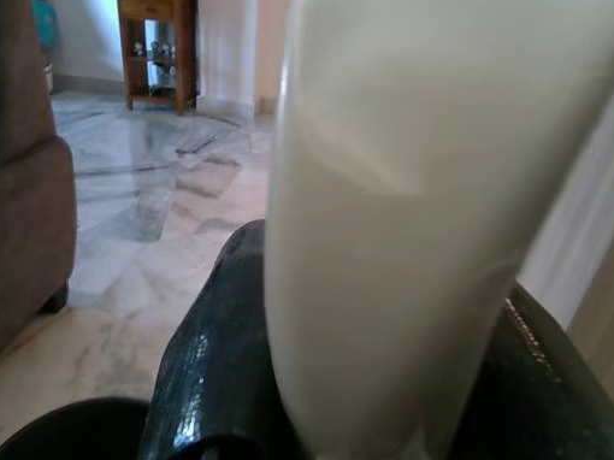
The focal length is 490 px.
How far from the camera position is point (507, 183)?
0.068 m

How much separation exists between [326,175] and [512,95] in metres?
0.026

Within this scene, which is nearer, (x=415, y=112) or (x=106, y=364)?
(x=415, y=112)

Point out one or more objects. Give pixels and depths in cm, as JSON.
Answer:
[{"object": "dustpan handle", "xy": [417, 188], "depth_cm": 6.9}]

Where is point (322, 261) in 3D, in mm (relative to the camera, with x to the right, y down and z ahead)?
(2, 5, 77)

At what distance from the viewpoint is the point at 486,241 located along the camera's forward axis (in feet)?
0.234

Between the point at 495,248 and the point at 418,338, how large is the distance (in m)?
0.019

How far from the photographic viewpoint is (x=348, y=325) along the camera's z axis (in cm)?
8.0

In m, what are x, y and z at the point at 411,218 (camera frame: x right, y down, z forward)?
(0.015, -0.002, 0.070)

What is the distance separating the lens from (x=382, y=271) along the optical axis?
74 millimetres

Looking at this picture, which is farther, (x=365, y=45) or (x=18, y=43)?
(x=18, y=43)

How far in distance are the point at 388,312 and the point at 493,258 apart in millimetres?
18

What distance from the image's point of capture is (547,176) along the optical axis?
2.75 inches

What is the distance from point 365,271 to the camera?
0.246 feet

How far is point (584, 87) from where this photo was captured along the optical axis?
0.208 feet

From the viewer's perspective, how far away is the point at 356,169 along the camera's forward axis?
7.0cm

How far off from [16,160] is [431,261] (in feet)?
3.288
